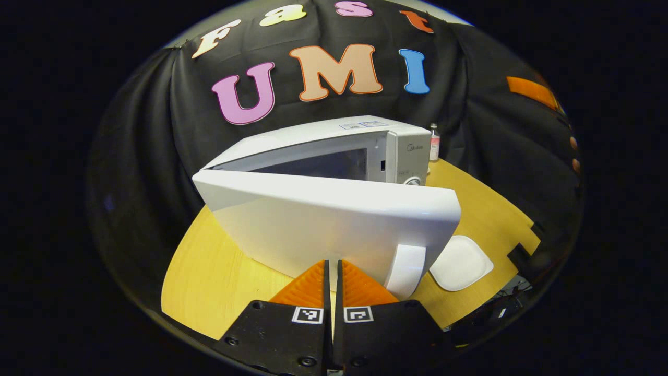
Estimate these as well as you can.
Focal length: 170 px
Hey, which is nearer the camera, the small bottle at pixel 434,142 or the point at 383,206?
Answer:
The point at 383,206
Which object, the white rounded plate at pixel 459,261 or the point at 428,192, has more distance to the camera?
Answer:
The white rounded plate at pixel 459,261
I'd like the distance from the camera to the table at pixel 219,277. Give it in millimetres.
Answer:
275 mm
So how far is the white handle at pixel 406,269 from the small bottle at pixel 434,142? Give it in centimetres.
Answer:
64.8 cm
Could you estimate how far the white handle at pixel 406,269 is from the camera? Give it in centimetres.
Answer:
9.7 cm
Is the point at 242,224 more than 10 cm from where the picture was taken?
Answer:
Yep
